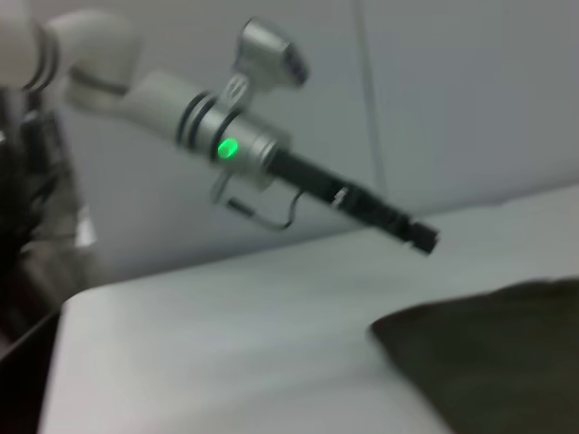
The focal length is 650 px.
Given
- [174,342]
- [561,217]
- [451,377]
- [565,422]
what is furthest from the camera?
[561,217]

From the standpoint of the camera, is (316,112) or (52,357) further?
(316,112)

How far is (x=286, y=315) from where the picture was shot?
660 mm

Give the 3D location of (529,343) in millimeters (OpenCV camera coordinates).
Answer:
(192, 101, 523)

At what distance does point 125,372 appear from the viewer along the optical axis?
59.5 cm

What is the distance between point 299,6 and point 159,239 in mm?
346

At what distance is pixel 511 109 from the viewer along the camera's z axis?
0.91 metres

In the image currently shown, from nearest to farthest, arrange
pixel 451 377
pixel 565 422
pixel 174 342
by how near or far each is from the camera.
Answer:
1. pixel 565 422
2. pixel 451 377
3. pixel 174 342

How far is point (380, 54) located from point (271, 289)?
0.34 meters

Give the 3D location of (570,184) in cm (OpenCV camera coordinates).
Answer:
(41.4, -4.8, 95.7)

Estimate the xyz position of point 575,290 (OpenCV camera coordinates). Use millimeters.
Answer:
(264, 68, 602)

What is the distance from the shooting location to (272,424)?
48.0 centimetres

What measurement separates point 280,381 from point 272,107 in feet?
1.34

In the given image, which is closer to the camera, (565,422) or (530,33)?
(565,422)

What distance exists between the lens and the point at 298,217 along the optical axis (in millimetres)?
883

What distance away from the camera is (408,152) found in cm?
88.9

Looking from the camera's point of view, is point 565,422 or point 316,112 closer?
point 565,422

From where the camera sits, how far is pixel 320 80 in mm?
837

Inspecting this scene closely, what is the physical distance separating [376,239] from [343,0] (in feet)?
1.00

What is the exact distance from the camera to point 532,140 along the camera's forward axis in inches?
36.42

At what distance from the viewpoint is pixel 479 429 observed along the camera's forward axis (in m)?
0.43

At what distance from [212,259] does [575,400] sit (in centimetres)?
52.9

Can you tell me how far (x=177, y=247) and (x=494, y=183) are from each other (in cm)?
45.5
